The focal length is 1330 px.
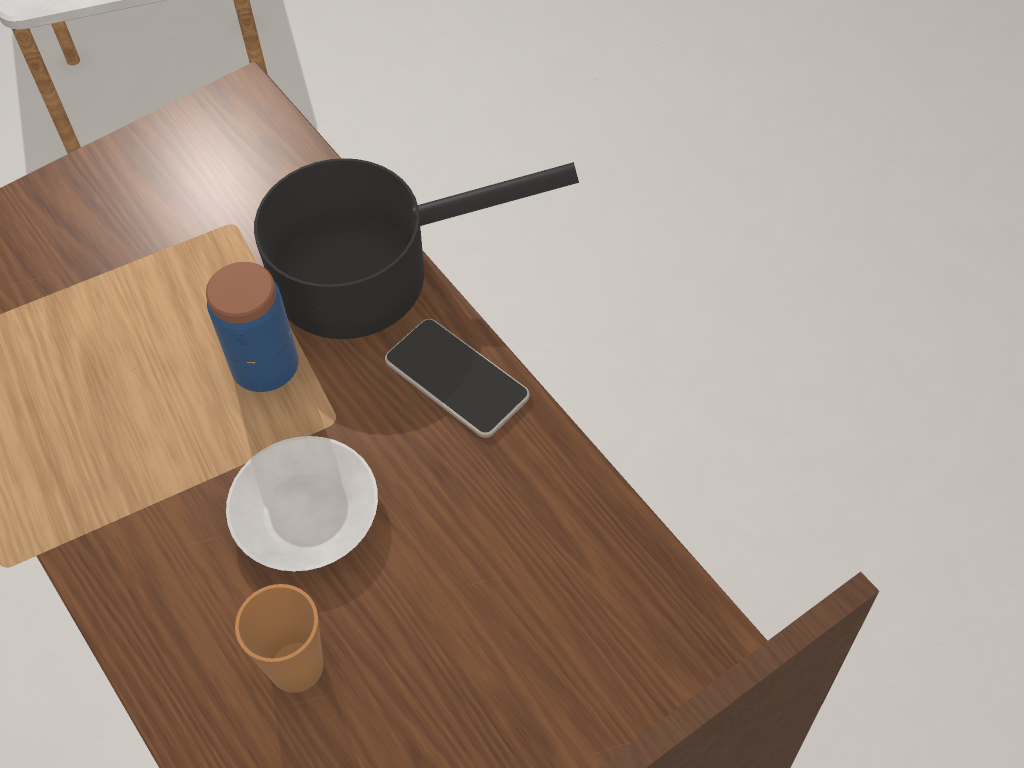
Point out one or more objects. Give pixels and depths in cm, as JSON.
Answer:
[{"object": "phone", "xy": [457, 377], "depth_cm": 136.1}, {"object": "cup", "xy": [281, 634], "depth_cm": 119.7}]

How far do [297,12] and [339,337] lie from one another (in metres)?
1.73

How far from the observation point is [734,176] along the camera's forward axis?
263.5cm

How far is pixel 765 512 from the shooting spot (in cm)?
223.4

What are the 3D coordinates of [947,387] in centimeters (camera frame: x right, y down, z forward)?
(77.1, 0.6, 235.7)

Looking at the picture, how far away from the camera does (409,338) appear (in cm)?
138.9

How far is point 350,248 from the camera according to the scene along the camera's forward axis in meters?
1.46

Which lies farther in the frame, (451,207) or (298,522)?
(451,207)

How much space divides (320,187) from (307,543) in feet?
1.32

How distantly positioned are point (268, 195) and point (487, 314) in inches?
43.52

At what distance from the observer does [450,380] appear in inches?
53.53

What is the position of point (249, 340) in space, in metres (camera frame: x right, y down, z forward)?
(-0.253, -0.042, 1.283)

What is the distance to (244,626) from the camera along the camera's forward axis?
1.13m

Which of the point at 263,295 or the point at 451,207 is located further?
the point at 451,207

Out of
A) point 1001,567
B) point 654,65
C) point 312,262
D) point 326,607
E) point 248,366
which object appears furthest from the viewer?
point 654,65

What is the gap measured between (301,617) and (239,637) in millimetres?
73

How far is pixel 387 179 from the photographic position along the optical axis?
1411mm

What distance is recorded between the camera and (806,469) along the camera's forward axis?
7.466ft
